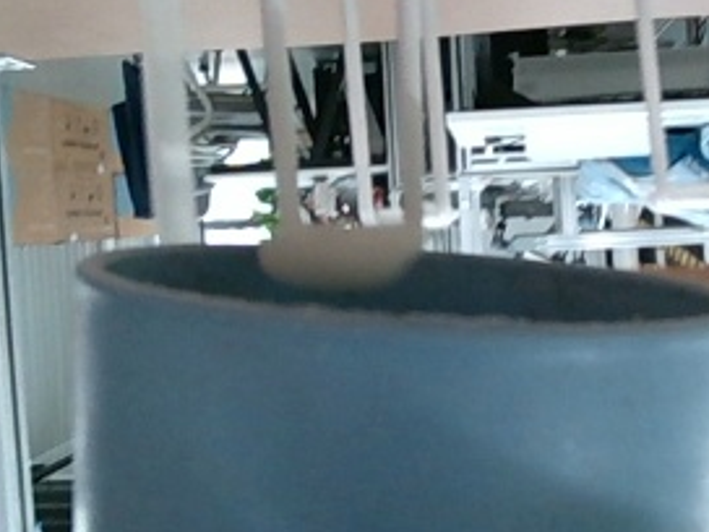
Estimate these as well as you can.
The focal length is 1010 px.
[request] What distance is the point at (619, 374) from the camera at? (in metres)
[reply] 0.088
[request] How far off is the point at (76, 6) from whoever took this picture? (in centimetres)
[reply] 71.3
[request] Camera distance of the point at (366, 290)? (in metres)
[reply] 0.144
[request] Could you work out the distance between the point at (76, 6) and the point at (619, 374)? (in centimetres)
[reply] 68.5
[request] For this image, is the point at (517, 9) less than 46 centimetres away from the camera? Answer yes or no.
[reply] No.
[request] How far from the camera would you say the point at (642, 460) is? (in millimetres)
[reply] 91
